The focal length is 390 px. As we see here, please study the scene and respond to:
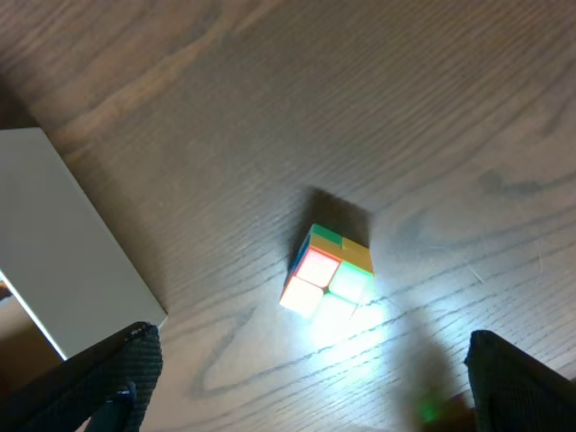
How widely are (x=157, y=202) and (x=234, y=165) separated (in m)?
0.071

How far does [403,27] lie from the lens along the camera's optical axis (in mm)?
259

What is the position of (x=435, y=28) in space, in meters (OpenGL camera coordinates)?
(0.100, 0.127, -0.256)

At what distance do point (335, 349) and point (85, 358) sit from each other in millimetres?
284

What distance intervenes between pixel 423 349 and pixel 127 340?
294 millimetres

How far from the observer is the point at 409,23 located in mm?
258

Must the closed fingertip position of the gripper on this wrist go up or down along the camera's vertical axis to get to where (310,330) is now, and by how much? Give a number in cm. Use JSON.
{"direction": "down", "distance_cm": 6.4}

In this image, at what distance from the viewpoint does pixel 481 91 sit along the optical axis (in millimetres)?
263

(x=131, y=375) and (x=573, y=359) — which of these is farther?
(x=573, y=359)

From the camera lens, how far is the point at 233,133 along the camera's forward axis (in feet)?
0.968

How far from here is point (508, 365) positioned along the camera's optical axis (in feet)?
0.242

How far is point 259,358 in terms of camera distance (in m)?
0.347

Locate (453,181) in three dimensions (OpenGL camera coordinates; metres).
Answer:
(0.123, 0.026, -0.283)

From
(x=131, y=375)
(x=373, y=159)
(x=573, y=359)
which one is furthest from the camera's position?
(x=573, y=359)

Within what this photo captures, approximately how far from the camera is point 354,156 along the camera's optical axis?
0.287m

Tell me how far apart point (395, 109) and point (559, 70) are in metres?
0.113

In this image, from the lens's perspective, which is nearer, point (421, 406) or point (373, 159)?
point (373, 159)

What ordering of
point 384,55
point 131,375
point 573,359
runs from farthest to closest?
point 573,359, point 384,55, point 131,375

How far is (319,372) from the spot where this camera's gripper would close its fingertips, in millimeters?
271

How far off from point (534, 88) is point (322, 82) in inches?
5.81

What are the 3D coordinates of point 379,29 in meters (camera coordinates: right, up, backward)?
(0.063, 0.128, -0.261)

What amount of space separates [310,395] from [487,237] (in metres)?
0.207

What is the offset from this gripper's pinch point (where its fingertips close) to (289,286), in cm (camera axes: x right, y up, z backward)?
(-0.4, -1.4, -17.3)

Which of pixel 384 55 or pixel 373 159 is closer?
pixel 384 55

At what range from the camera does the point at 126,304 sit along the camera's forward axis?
305 millimetres

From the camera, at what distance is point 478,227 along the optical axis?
0.290 metres

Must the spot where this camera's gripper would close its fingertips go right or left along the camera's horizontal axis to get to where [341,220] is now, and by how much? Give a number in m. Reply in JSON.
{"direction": "right", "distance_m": 0.037}
